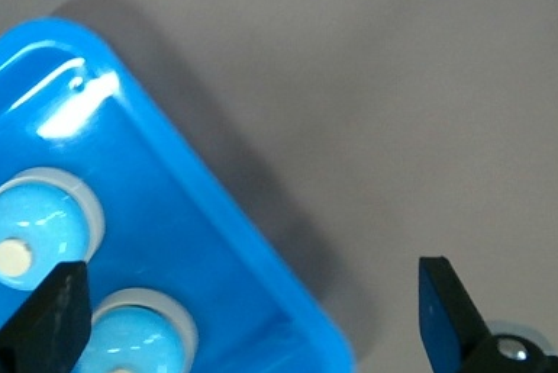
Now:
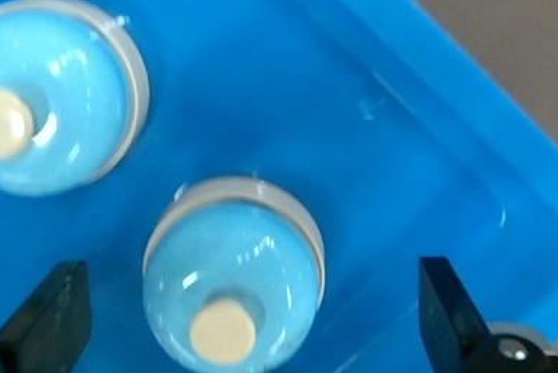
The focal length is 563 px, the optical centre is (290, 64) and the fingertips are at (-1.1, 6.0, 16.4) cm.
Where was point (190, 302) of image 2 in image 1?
[104, 367]
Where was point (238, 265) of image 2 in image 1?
[135, 349]
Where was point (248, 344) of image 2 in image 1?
out of view
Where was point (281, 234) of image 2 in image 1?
[164, 332]
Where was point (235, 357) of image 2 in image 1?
out of view
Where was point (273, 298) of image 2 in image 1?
[151, 372]
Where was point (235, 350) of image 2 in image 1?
out of view
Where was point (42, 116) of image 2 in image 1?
[37, 254]
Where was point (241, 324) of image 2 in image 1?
out of view
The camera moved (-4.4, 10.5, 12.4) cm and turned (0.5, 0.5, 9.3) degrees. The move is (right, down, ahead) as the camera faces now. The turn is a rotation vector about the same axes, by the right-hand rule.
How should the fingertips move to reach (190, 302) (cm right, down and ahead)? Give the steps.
Same point in image 1: (104, 367)
Lens distortion: small
Without the rotation = (104, 367) rotated by (-0.5, -0.5, -9.3) degrees = (150, 401)
Disparity in y = 401 - 302 = 99 px
Pixels from centre = 401 - 64 = 337 px
Depth = (focal length · move down - pixels from centre · move ahead) / disparity = (563 · 10.5 - 337 · 12.4) / 99 = (5911.5 - 4178.8) / 99 = 1732.7 / 99 = 17.5 cm
Right of the camera = (x - centre x) · depth / focal length = (190 - 290) · 17.5 / 563 = -3.1 cm
Down from the camera = (y - centre y) · depth / focal length = (302 - 64) · 17.5 / 563 = 7.4 cm
From the fingertips = (right, down, depth) - fingertips = (-3.1, 7.4, 17.5) - (-1.1, 6.0, 16.4) = (-2.0, 1.4, 1.1) cm
Would closing now pinch that exact spot? maybe
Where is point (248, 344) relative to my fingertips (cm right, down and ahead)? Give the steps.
Same point in image 1: out of view, so can't triangulate
Depth by eye ≈ 16.6 cm
Right of the camera = (x - centre x) · depth / focal length = (248 - 290) · 16.6 / 563 = -1.2 cm
Down from the camera = (y - centre y) · depth / focal length = (344 - 64) · 16.6 / 563 = 8.3 cm
From the fingertips = (right, down, depth) - fingertips = (-1.2, 8.3, 16.6) - (-1.1, 6.0, 16.4) = (-0.1, 2.3, 0.2) cm
Would closing now pinch that exact spot? no
